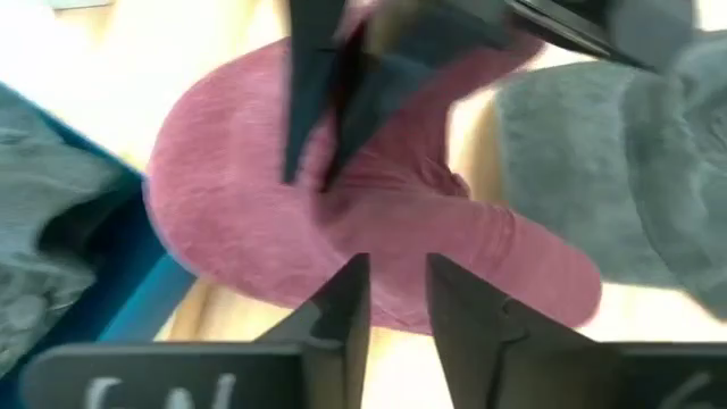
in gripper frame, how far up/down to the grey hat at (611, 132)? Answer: 0.021 metres up
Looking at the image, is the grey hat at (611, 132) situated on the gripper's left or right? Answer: Right
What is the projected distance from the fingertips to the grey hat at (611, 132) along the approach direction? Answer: 0.144 metres
